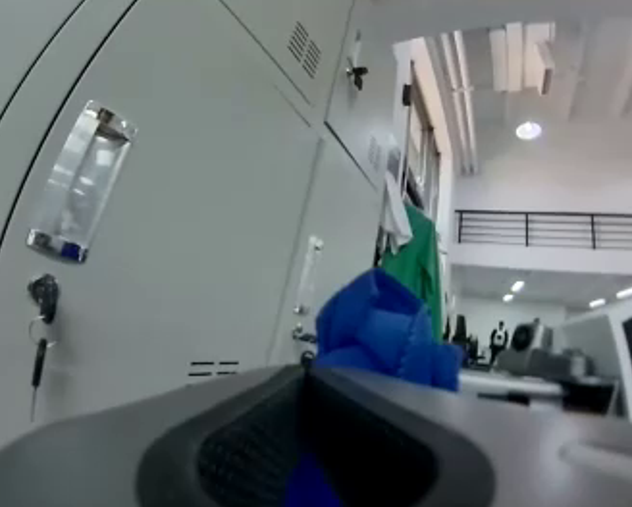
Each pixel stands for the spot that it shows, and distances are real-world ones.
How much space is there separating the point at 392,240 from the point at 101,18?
128.6 centimetres

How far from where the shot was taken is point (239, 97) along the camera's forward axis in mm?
270

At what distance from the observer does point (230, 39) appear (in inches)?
9.67

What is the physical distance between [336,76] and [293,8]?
13.5cm

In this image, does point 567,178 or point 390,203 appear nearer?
point 390,203

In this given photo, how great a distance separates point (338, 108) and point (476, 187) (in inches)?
249.53

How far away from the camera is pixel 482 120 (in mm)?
4825

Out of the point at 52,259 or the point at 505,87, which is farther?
the point at 505,87

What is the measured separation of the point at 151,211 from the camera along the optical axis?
208mm

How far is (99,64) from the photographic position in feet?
0.49

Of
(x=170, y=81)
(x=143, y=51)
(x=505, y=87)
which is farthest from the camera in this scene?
(x=505, y=87)

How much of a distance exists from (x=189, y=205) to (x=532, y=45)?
5.35 metres

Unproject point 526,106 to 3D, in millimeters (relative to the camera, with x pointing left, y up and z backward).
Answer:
(-3792, 2490, -4162)

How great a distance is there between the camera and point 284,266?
36.3cm

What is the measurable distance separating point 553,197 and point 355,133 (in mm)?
6422

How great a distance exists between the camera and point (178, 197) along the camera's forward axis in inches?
8.97

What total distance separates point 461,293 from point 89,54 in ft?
24.58

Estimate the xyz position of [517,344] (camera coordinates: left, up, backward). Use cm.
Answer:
(-13.3, -6.2, -17.1)

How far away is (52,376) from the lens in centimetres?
15.2

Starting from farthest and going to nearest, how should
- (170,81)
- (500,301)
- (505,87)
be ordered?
(500,301) > (505,87) > (170,81)

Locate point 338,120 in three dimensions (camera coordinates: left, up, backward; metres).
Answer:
(-0.038, 0.217, -0.445)

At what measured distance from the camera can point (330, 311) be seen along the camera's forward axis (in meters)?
0.15

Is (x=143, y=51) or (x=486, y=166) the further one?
(x=486, y=166)
